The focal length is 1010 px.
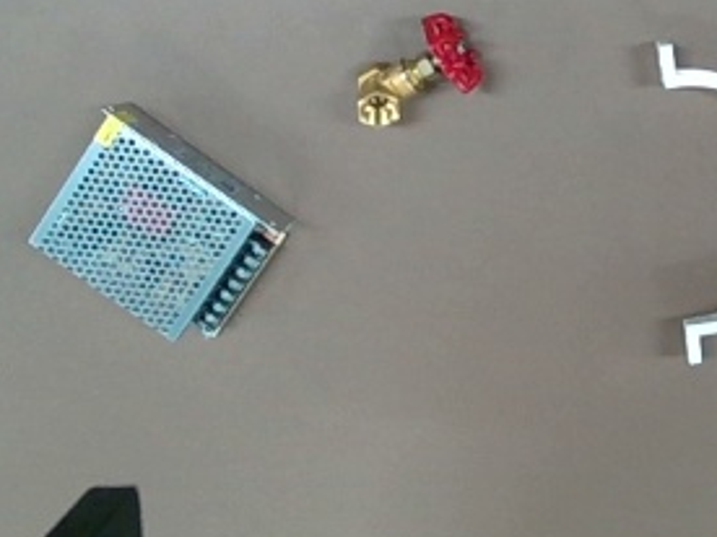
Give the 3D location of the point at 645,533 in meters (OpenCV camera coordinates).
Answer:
(0.192, 0.176, 0.670)

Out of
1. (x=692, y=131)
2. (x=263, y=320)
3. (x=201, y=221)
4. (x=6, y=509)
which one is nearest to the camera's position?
(x=692, y=131)

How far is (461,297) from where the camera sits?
0.650 m

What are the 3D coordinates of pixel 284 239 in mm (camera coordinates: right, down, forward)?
(-46, -20, 662)

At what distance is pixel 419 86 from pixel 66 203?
22.7cm

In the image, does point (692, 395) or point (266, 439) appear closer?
point (692, 395)

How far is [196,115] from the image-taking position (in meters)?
0.650

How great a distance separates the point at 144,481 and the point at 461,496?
8.52 inches

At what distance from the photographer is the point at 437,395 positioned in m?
0.671

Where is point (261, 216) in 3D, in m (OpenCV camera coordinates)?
(-0.058, -0.033, 0.632)

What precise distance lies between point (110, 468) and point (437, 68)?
1.171 ft

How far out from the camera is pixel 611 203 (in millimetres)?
615

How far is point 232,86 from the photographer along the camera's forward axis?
0.641 meters

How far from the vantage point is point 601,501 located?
67.0 centimetres

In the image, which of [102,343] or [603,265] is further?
[102,343]

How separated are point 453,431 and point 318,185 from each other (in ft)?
0.608

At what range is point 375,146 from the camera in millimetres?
634

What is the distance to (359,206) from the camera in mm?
646

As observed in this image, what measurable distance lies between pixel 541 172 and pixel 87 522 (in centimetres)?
50.1

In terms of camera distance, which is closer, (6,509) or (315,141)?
(315,141)

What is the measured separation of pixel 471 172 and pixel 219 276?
0.170 m

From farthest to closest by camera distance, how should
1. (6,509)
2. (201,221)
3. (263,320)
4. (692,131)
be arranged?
(6,509) > (263,320) > (201,221) > (692,131)

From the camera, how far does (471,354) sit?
65.9cm
